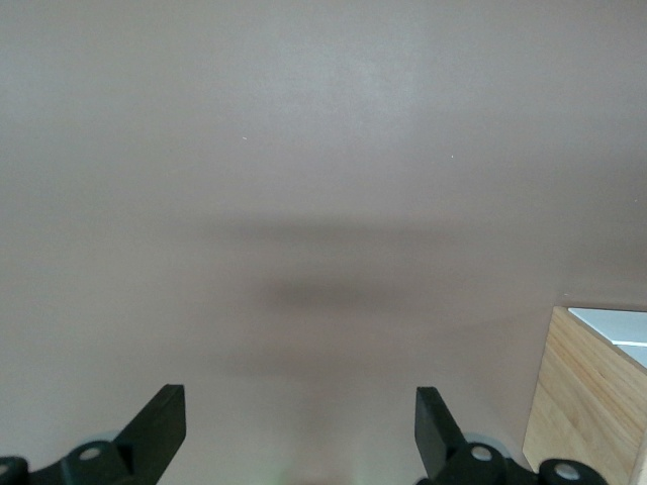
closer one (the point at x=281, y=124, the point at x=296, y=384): The point at x=281, y=124.
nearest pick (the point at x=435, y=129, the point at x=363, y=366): The point at x=435, y=129.
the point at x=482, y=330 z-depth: 57.8 centimetres.
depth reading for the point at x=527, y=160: 51.5 centimetres.
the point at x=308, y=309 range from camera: 57.7 centimetres.
